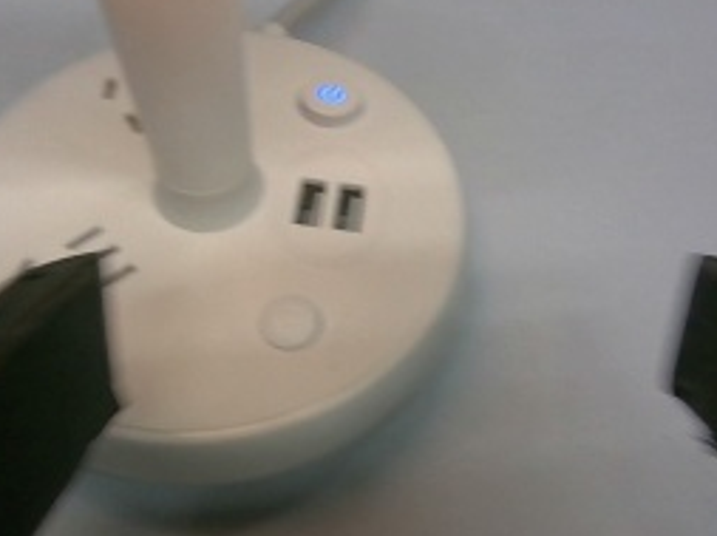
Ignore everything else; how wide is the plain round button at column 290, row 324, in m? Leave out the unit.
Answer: 0.012
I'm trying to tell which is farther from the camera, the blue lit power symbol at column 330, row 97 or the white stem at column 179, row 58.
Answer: blue lit power symbol
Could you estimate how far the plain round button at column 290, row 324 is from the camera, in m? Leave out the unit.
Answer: 0.123
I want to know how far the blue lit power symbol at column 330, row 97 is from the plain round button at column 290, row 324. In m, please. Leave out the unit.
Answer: 0.063
